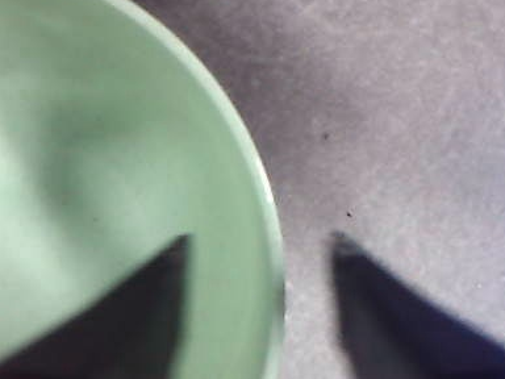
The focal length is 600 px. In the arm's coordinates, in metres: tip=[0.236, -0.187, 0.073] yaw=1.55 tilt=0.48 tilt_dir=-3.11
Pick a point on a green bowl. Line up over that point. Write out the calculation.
Green bowl: pixel (3, 158)
Where the gripper would land: (260, 253)
Error right in the image ≈ -0.088 m
Error up in the image ≈ 0.026 m
Image right, in the arm's axes = (cos(yaw), sin(yaw)) = (cos(1.55), sin(1.55)) = (0.021, 1.000)
Image up, in the arm's axes = (-sin(yaw), cos(yaw)) = (-1.000, 0.021)
Move = error right × image right + error up × image up = -0.088 × (0.021, 1.000) + 0.026 × (-1.000, 0.021) = (-0.028, -0.087) m
New position = tip + move = (0.236, -0.187) + (-0.028, -0.087) = (0.208, -0.274) m
Distance to move = √((-0.028)² + (-0.087)²) = 0.091 m
Lined up to begin with (within 0.02 m)? 0.091 ≥ 0.02, so no
